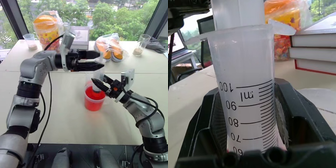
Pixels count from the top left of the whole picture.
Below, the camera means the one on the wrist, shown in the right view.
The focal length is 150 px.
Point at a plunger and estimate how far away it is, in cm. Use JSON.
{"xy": [237, 8], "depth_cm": 6.9}
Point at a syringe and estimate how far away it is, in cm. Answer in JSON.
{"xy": [246, 98], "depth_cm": 7.5}
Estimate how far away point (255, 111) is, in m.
0.077
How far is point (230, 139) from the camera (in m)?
0.087
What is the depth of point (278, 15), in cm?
41.3
